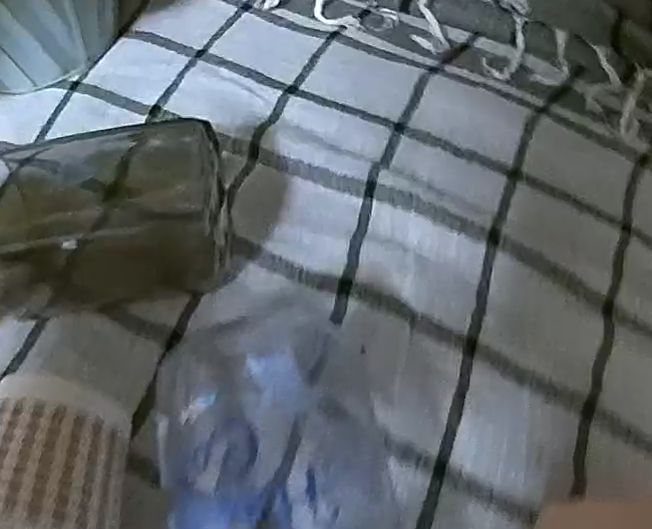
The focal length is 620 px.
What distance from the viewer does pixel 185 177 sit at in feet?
0.743

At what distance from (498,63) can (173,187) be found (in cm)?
20.9

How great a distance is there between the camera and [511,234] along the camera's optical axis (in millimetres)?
278

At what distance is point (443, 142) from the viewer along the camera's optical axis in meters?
0.307

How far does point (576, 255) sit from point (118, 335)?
20.8 cm

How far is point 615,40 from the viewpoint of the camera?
30.9 centimetres

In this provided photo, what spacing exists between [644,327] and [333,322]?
14.4 centimetres

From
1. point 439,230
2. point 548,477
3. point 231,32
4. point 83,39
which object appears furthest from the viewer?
point 231,32

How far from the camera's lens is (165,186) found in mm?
225

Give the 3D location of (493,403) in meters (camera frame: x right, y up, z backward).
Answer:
(0.067, -0.053, -0.236)

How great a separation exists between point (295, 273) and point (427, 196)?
0.244 ft

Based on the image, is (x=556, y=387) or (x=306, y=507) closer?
(x=306, y=507)

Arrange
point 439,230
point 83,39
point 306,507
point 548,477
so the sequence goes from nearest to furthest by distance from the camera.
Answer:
1. point 306,507
2. point 548,477
3. point 439,230
4. point 83,39

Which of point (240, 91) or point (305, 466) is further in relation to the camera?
point (240, 91)

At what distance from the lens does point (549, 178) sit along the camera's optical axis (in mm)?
299

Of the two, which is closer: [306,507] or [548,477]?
[306,507]

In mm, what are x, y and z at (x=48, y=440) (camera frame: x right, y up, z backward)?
(-84, -50, -167)

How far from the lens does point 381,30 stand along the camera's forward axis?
349 mm

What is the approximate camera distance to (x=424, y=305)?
25.8 centimetres

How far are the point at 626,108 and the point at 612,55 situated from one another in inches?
1.23

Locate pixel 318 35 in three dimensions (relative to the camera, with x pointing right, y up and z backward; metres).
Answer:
(-0.003, 0.137, -0.349)

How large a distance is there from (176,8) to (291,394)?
0.293 m

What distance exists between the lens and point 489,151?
0.305m
